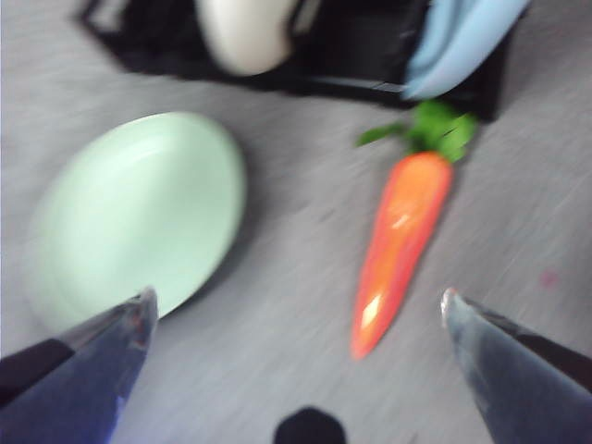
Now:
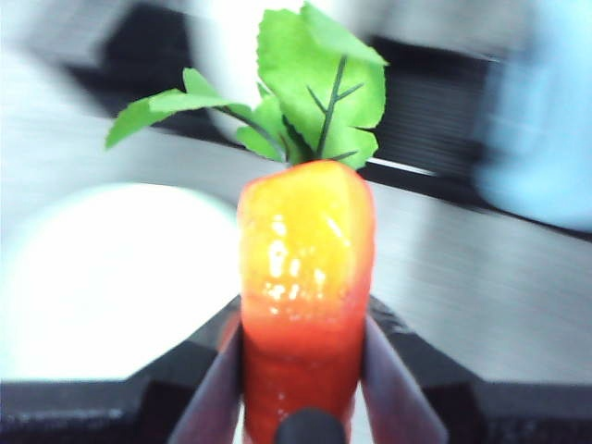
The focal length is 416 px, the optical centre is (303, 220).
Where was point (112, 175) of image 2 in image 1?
[134, 118]
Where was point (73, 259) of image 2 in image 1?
[111, 180]
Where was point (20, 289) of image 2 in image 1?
[75, 205]
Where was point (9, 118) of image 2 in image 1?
[52, 85]
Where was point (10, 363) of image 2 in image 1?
[73, 254]
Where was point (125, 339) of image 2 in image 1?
[153, 228]
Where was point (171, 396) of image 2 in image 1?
on the gripper
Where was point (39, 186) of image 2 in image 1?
[81, 132]
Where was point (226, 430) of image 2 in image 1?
on the gripper
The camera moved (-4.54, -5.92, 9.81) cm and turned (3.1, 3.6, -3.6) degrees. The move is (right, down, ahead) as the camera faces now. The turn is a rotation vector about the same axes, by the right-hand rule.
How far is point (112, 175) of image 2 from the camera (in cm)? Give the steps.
In image 1: (134, 118)
Lens distortion: small
Corrected for the turn = (134, 118) rotated by (-3.1, -3.6, 3.6) degrees = (111, 128)
Disparity in y = 128 - 175 = -47 px
Pixels from centre = 128 - 220 = -92 px
Depth = (focal length × move down - pixels from centre × move ahead) / disparity = (416 × (-5.92) - (-92) × 9.81) / (-47) = (-2462.72 - (-902.52)) / (-47) = -1560.2 / (-47) = 33.2 cm
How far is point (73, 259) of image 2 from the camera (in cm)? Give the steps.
In image 1: (111, 180)
Lens distortion: small
Corrected for the turn = (111, 180) rotated by (-3.1, -3.6, 3.6) degrees = (82, 189)
Disparity in y = 189 - 259 = -70 px
Pixels from centre = 189 - 220 = -31 px
Depth = (focal length × move down - pixels from centre × move ahead) / disparity = (416 × (-5.92) - (-31) × 9.81) / (-70) = (-2462.72 - (-304.11)) / (-70) = -2158.61 / (-70) = 30.8 cm
